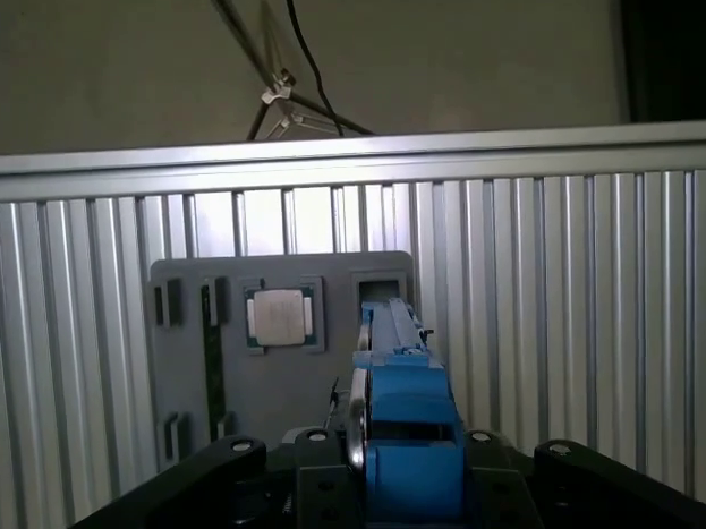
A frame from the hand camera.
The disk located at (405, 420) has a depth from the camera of 11.2 centimetres.
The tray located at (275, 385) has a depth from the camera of 35.1 centimetres.
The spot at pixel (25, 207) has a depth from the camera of 35.6 centimetres.
